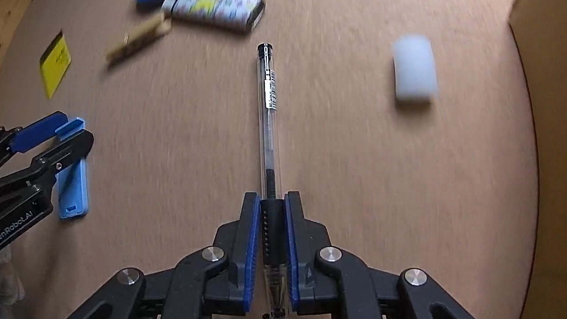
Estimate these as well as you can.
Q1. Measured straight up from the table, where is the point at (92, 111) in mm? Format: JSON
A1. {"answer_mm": 0}

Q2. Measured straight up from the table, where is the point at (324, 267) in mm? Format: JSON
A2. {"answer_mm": 49}

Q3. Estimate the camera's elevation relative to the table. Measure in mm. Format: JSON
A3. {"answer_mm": 129}

